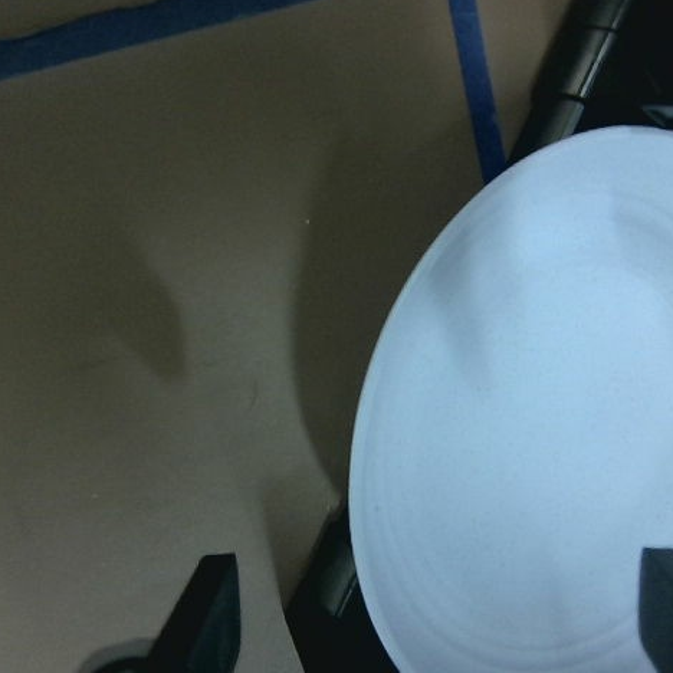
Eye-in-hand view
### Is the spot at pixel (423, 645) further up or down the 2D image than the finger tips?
Down.

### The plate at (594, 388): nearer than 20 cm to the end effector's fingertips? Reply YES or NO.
YES.

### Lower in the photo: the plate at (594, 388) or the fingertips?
The fingertips.

